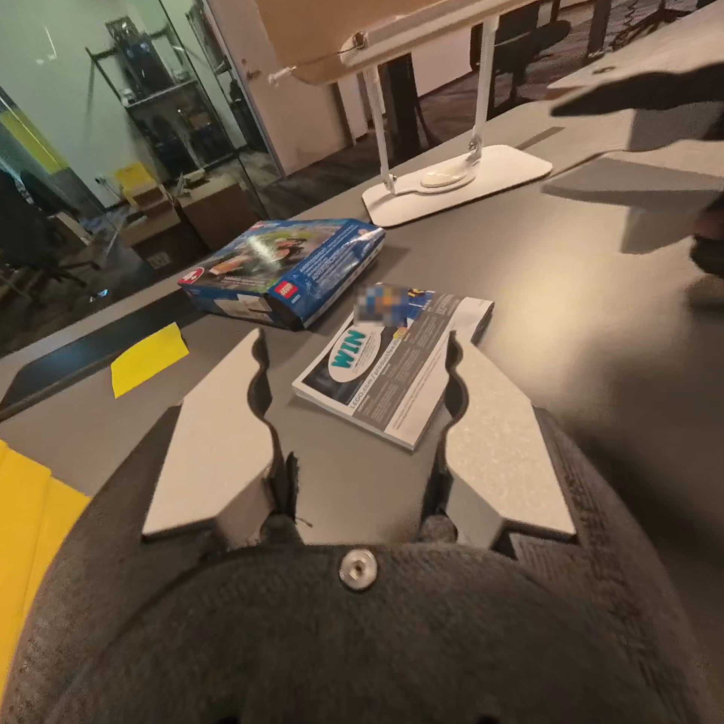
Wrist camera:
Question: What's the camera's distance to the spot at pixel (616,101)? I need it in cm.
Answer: 14.8 centimeters.

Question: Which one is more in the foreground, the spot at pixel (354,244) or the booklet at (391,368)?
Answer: The booklet at (391,368).

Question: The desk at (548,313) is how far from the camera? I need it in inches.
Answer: 8.7 inches.

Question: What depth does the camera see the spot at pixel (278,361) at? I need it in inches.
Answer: 10.5 inches.

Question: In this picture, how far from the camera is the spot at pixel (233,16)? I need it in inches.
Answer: 106.5 inches.

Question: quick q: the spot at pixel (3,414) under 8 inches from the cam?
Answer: No.

